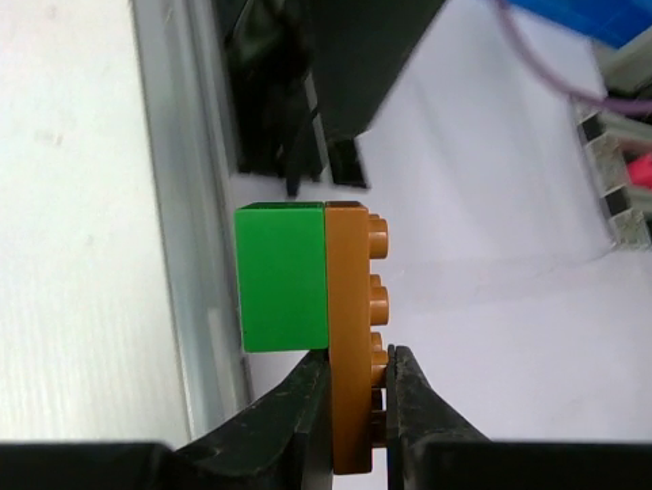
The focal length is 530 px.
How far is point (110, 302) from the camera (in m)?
0.309
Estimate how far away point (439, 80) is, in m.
0.562
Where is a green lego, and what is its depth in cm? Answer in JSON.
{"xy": [279, 236], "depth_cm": 11.5}
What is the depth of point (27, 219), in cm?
29.7
